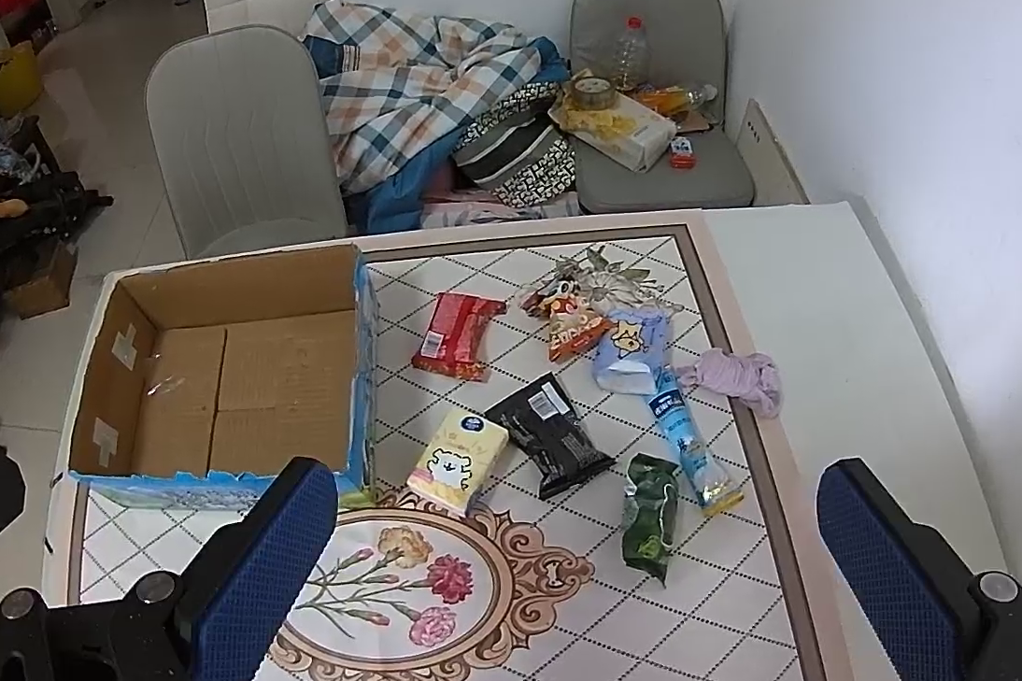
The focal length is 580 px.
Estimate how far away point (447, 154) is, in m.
1.132
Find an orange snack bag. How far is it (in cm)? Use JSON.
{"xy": [577, 329], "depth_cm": 61.2}
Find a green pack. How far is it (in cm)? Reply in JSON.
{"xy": [649, 516], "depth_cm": 48.5}
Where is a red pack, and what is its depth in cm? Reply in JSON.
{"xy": [458, 333], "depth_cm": 60.8}
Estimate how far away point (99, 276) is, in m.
1.502
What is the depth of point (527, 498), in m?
0.537
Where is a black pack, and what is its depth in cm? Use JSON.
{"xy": [549, 434], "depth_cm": 56.2}
